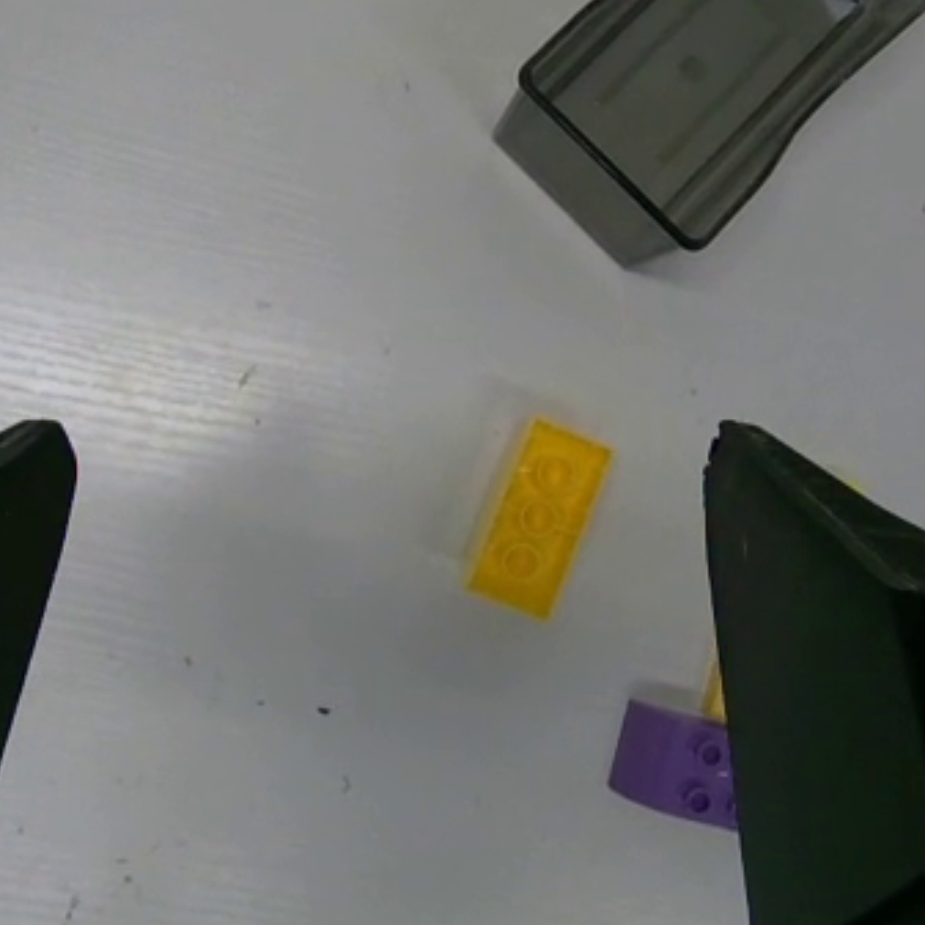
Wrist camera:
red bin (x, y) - Not in view.
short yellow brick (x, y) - <539, 511>
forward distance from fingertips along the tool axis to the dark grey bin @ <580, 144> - 17.6 centimeters.
